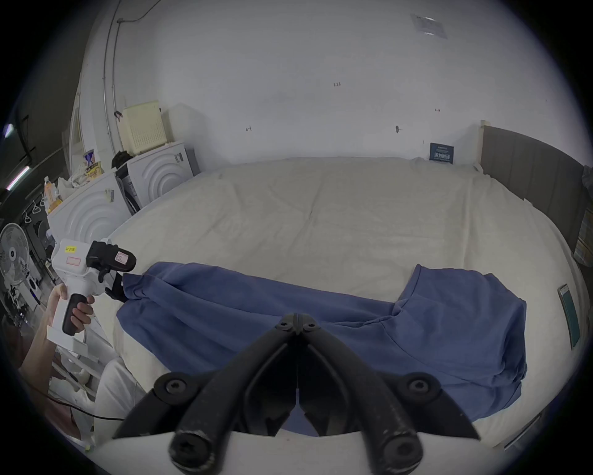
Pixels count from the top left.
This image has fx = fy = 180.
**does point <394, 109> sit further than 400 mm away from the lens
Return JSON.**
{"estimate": true}

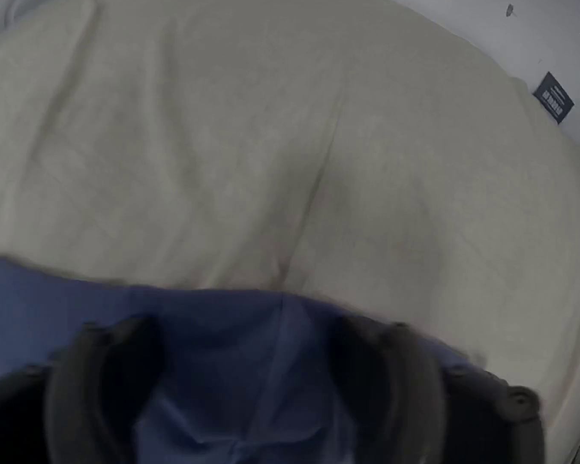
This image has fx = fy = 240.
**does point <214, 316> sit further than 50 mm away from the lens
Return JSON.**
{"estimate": true}

